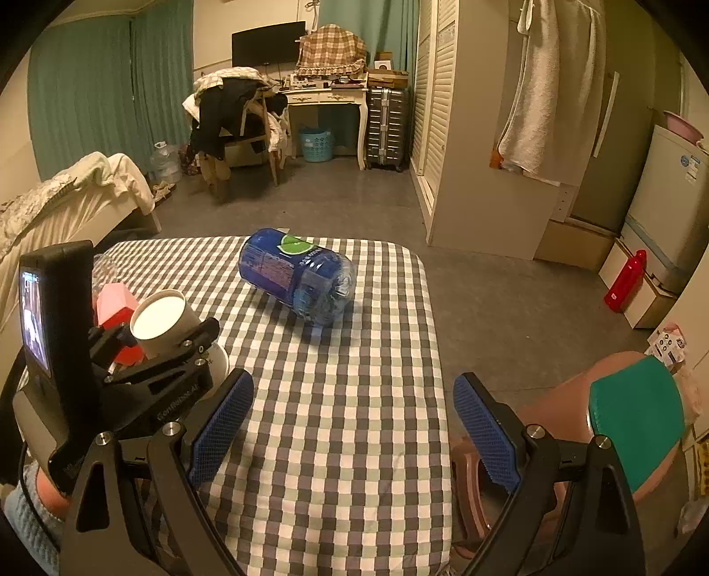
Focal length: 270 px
### is the camera less than 0.1 metres away from the cup located at x=162, y=316
no

### When you look at this photo, can you tell me which of the two, the bottle located at x=297, y=276 or point x=434, y=219, is positioned farther away from the camera that took it?
point x=434, y=219

### Which is further off, point x=213, y=192 or point x=436, y=244?
point x=213, y=192

### Which of the two, point x=285, y=430 or point x=163, y=247, is further from the camera?
point x=163, y=247

### Could you estimate how far point x=533, y=263 is from the camera in m?
approximately 1.249 metres

### Along the viewing direction, how far away is point x=541, y=255 in m?
approximately 1.238 metres

### Checking: how far is the bottle located at x=297, y=276 from the cup located at x=162, y=316 in m?
approximately 0.118 metres

